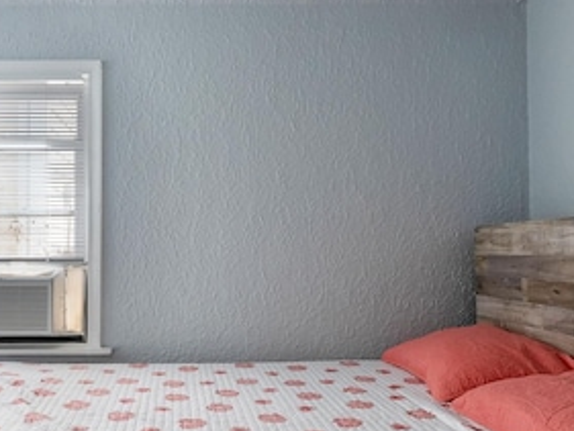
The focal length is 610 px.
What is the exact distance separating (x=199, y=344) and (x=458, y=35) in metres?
1.72

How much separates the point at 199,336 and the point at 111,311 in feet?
1.28

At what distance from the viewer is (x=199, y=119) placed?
2609 mm

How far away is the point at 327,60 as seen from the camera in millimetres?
2704

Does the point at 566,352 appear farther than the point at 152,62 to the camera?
No

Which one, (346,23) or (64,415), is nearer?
(64,415)

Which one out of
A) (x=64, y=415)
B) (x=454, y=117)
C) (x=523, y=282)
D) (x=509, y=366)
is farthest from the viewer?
(x=454, y=117)

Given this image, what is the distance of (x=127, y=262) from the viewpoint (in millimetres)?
2529

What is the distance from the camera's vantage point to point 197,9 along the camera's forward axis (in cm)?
264

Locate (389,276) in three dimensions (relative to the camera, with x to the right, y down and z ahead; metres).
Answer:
(0.42, 0.26, 2.67)

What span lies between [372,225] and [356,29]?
32.9 inches

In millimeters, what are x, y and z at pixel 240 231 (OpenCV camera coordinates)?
(-208, 72, 2596)

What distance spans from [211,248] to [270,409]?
94cm

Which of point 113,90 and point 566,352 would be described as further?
point 113,90

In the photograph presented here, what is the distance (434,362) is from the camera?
2.08 m

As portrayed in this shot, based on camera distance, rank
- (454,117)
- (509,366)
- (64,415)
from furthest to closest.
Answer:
(454,117) > (509,366) > (64,415)

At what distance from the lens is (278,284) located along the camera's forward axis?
8.54 feet

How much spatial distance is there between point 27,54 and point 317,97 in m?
1.25

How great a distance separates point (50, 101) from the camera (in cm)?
262

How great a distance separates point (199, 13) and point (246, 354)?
1.47 metres

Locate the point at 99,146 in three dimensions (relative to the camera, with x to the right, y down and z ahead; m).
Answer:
(-0.80, -0.29, 2.52)

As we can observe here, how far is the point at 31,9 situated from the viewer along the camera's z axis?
255cm

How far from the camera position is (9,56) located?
8.28 ft
